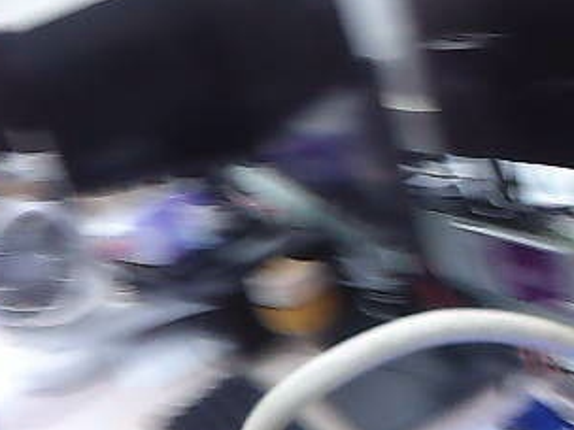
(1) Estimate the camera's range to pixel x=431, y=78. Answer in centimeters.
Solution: I'd estimate 111.6 centimeters.
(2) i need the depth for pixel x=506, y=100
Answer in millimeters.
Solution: Roughly 1001 millimeters.
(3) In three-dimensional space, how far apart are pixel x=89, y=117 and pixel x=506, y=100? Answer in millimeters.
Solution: roughly 706 millimeters
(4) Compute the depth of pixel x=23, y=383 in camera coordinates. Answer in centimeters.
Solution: Estimated at 147.6 centimeters.
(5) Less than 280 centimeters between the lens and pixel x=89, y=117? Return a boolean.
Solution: True
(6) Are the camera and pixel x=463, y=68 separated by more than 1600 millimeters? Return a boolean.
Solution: False
